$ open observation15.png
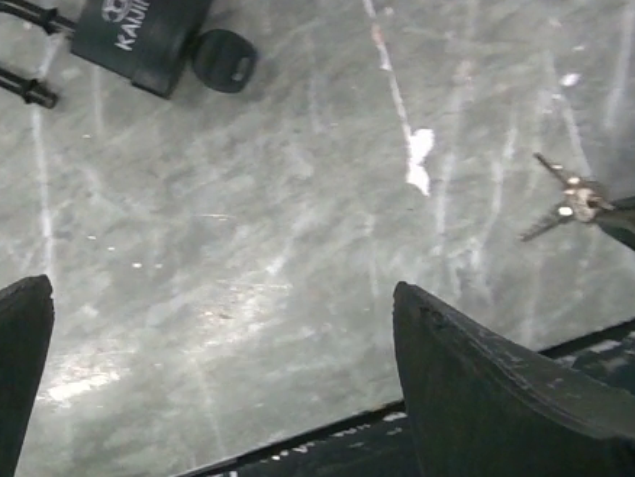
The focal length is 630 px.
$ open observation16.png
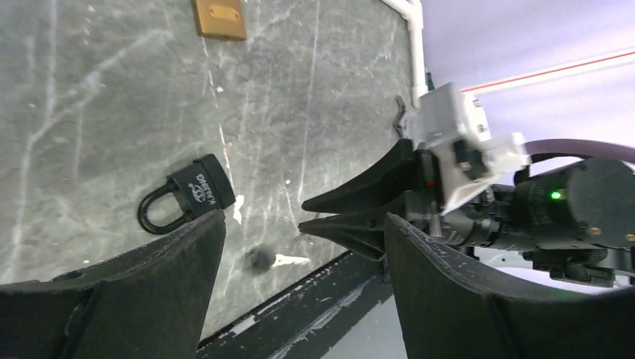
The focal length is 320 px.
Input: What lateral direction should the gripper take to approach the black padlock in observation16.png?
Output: left
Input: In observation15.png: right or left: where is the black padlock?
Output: left
